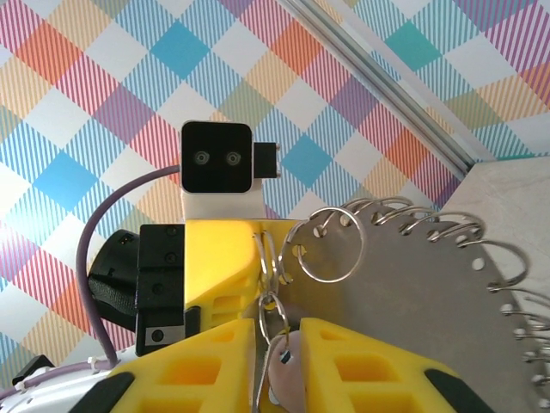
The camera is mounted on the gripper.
Can you tell me which is farther away, the surface at (386,175) or the key at (288,369)?
A) the key at (288,369)
B) the surface at (386,175)
Answer:
B) the surface at (386,175)
For this image, determine the depth of the surface at (68,358).
A) 24.1cm
B) 14.4cm
C) 67.7cm
D) 40.4cm
Answer:
C) 67.7cm
Straight-line distance, the key at (288,369) to the surface at (56,226)?
A) 71.2cm
B) 33.3cm
Answer:
A) 71.2cm
